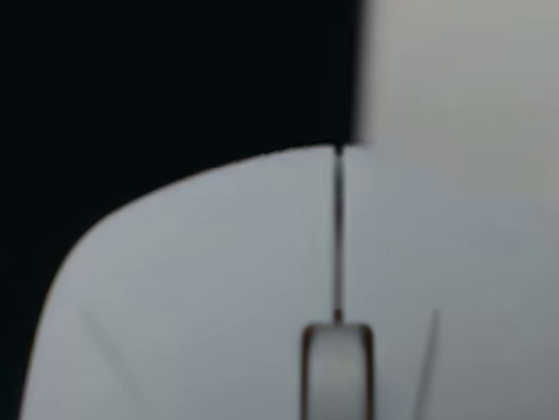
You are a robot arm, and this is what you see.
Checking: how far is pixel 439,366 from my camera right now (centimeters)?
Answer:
I'd say 10.1 centimeters.
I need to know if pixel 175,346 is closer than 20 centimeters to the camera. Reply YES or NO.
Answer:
YES
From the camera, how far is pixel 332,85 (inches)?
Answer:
Roughly 7.7 inches from the viewpoint.
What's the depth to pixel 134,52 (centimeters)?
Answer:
I'd say 19.7 centimeters.
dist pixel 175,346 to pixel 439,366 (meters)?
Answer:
About 0.025 meters, straight-line.
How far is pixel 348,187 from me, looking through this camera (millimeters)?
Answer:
Pixel 348,187 sits about 105 millimeters away.
